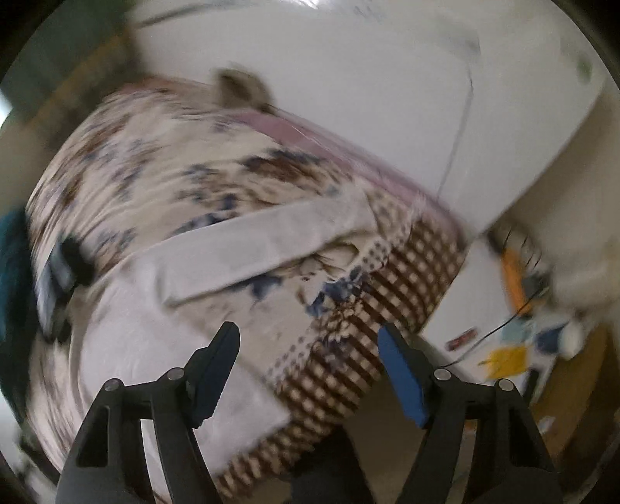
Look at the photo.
The white wall at x=387, y=97: more than 77 centimetres from the lens or not?
Answer: Nope
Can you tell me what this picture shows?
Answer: A pair of dark gripper fingers reaches toward a bed with a floral, checked-edged cover and white fabric lying on it.
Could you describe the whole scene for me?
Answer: A bed with a floral cover and a brown-and-white checked border fills much of the view, with a long-sleeved white garment spread across it. Beside the bed is a white surface holding assorted small items, including something yellow and something orange. Two dark gripper fingers come in from the bottom of the photo.
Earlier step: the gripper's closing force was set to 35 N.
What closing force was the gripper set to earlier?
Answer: 35 N
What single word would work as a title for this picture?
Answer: Bedroom
Could you check if the spot at pixel x=243, y=371 is closer to the camera than 54 centimetres?
Answer: Yep
Which of these is closer to the viewer: the spot at pixel x=287, y=203 or the spot at pixel x=483, y=130?
Answer: The spot at pixel x=483, y=130
